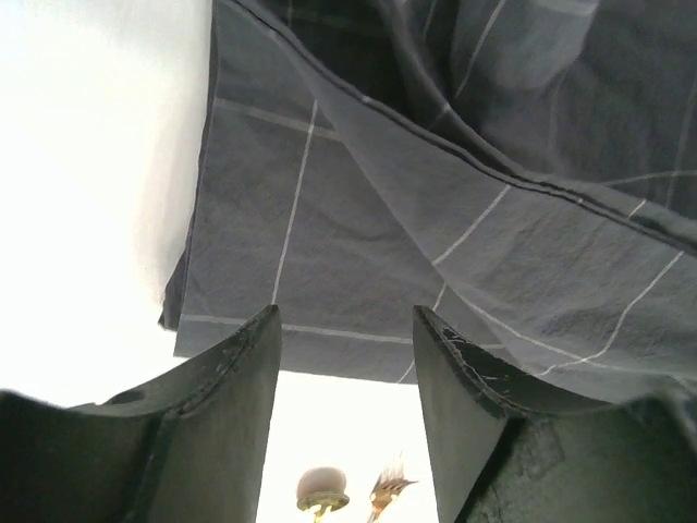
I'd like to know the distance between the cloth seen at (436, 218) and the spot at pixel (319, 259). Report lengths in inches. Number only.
2.5
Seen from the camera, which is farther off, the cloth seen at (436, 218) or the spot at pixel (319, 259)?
spot at pixel (319, 259)
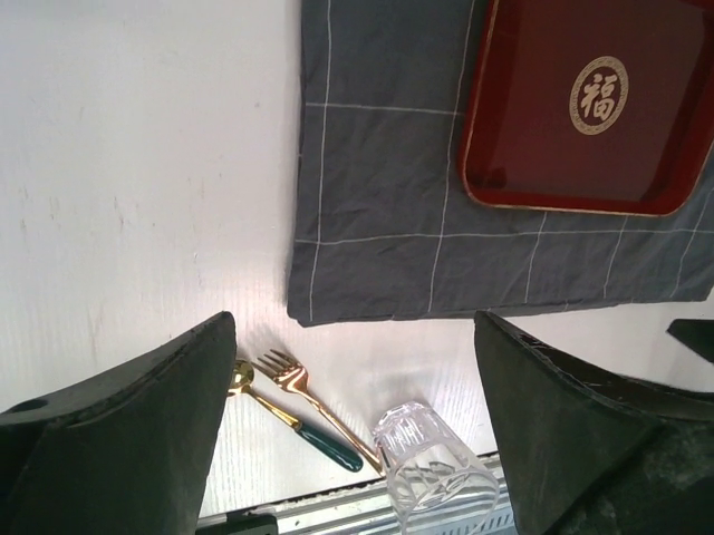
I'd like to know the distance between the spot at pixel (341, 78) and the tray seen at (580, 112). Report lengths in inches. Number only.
7.6
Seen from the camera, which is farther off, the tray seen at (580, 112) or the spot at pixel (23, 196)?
tray seen at (580, 112)
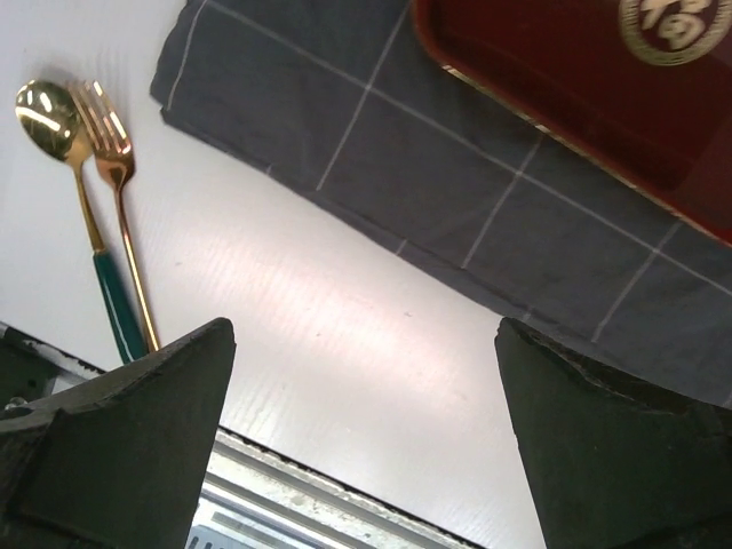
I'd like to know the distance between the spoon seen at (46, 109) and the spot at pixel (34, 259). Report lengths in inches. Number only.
4.1
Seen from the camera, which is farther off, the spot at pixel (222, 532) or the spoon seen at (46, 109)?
spot at pixel (222, 532)
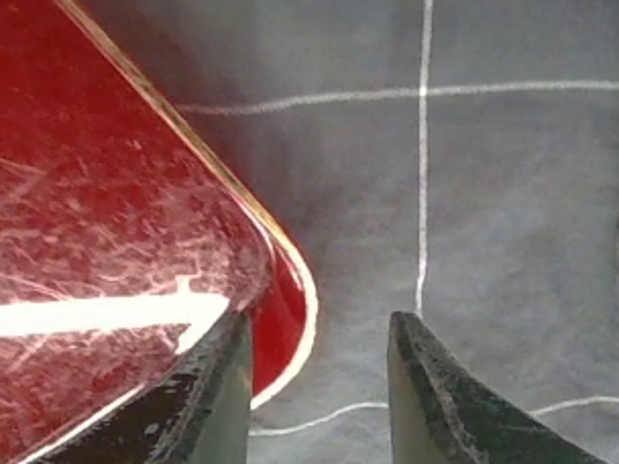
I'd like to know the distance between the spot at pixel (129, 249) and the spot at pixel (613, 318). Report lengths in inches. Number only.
4.4
